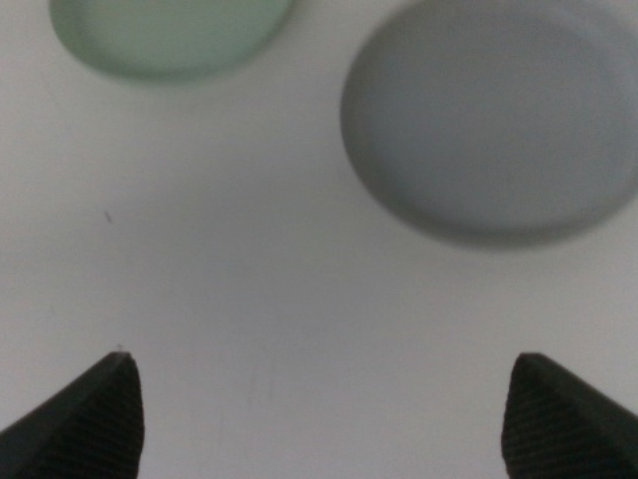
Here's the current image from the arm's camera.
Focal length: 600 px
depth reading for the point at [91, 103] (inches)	16.7
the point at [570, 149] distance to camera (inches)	14.8
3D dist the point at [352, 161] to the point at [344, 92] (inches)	2.0
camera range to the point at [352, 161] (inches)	15.3
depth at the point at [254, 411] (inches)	13.7
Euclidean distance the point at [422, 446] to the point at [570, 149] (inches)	7.8
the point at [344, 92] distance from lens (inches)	15.9
